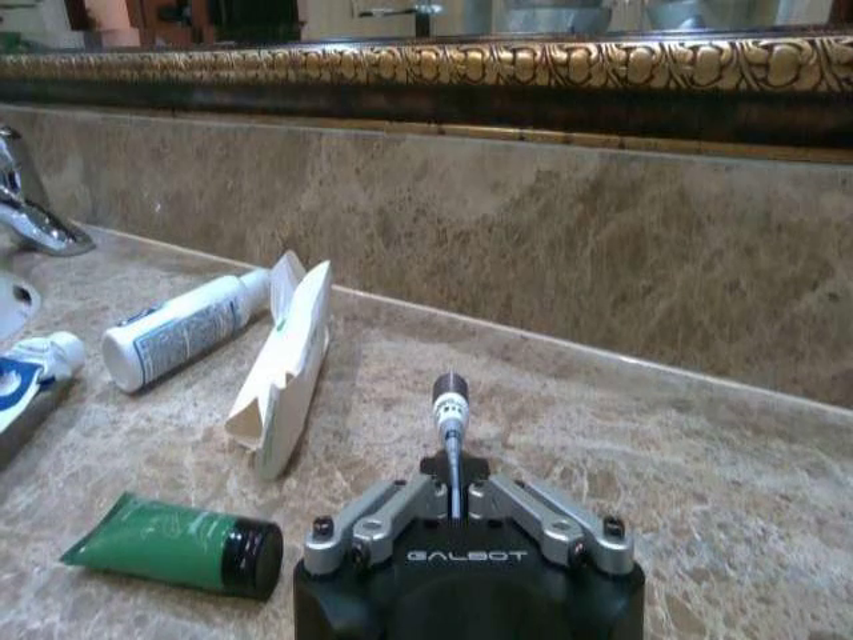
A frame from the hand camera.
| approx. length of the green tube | 0.096 metres |
